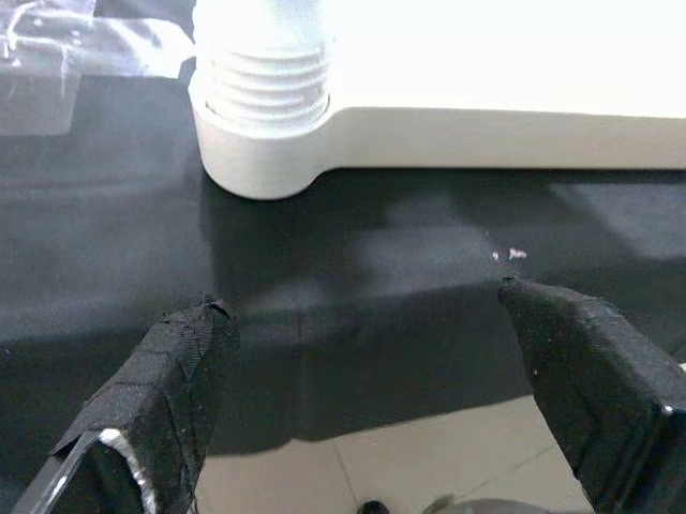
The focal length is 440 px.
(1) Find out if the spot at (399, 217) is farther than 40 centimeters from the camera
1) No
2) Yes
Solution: 1) No
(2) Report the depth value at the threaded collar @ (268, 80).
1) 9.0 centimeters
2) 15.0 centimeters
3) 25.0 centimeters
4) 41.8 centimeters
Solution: 2) 15.0 centimeters
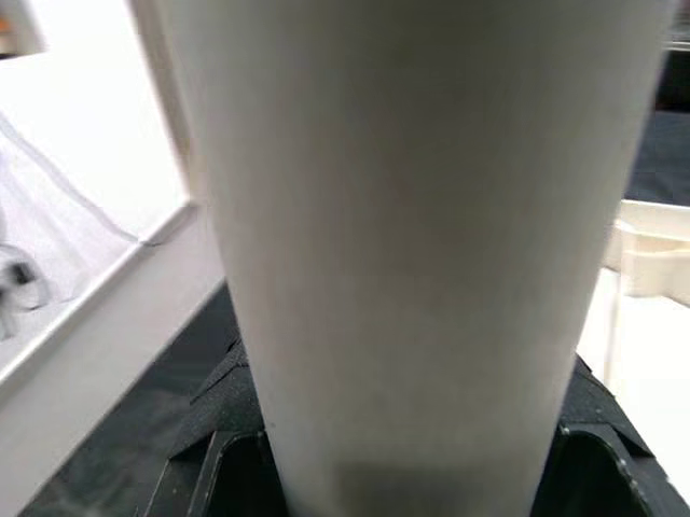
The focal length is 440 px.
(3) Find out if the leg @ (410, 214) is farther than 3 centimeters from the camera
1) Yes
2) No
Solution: 1) Yes
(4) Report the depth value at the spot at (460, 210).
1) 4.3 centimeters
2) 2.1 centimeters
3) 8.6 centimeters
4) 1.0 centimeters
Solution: 1) 4.3 centimeters
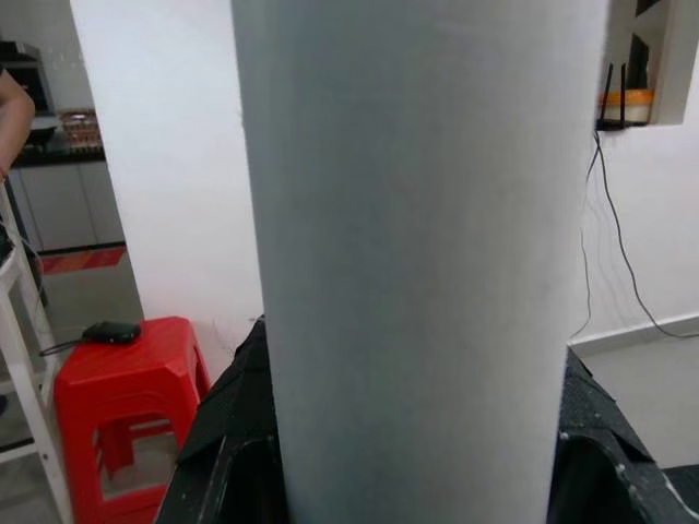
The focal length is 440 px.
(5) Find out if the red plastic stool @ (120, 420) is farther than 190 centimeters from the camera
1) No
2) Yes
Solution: 1) No
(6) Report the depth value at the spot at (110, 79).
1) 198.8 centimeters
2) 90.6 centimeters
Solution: 2) 90.6 centimeters
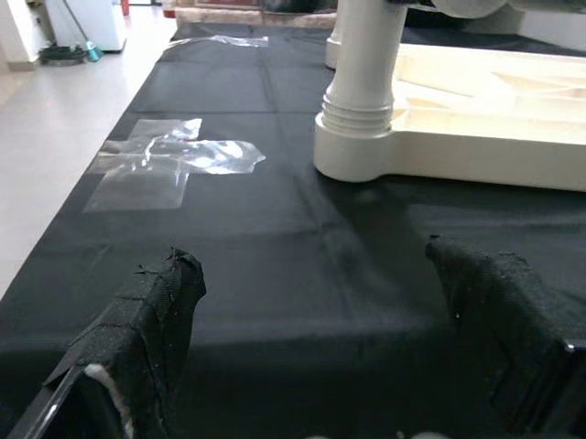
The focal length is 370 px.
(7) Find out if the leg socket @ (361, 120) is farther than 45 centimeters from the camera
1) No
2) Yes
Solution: 1) No
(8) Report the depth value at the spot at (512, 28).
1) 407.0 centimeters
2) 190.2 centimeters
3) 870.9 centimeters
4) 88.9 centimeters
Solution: 4) 88.9 centimeters
